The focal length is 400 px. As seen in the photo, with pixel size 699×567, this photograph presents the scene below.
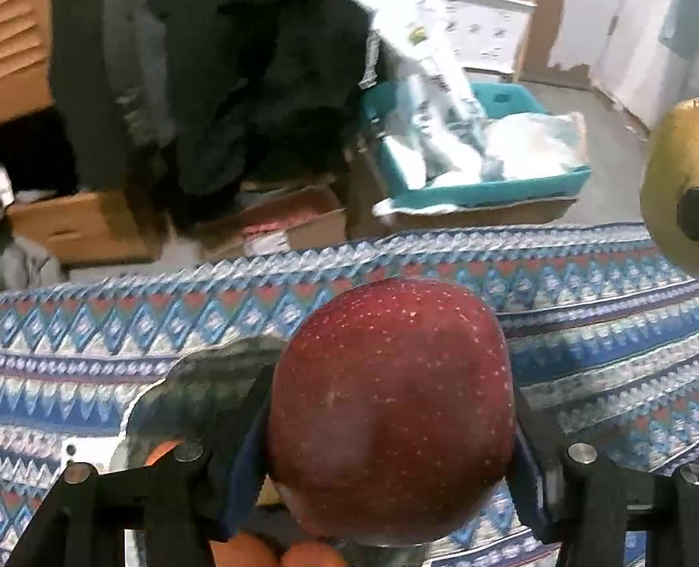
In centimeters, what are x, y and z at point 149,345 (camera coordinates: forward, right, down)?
(34.6, -19.0, 6.0)

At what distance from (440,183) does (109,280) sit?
0.471 meters

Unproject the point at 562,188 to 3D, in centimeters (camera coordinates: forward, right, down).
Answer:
(57.4, 34.2, -15.3)

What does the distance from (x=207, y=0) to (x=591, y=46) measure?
183.7 centimetres

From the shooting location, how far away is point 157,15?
14.00 inches

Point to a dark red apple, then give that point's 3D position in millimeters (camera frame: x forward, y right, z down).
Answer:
[392, 409], at (77, 8, 25)

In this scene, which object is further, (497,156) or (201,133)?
(497,156)

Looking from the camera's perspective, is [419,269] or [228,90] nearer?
[419,269]

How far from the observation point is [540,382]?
0.343 meters

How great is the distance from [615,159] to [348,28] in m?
1.279

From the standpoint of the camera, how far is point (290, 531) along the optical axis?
0.875ft

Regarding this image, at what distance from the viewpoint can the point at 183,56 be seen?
383mm

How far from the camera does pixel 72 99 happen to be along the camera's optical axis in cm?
42.1

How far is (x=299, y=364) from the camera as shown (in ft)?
0.290

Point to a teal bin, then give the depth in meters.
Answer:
(476, 168), 0.578 meters

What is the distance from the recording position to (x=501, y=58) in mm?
675

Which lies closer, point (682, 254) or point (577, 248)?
point (682, 254)

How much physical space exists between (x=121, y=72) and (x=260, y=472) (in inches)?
20.83

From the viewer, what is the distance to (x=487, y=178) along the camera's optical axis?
579 millimetres

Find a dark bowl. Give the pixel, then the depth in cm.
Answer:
[188, 390], 32.0 cm
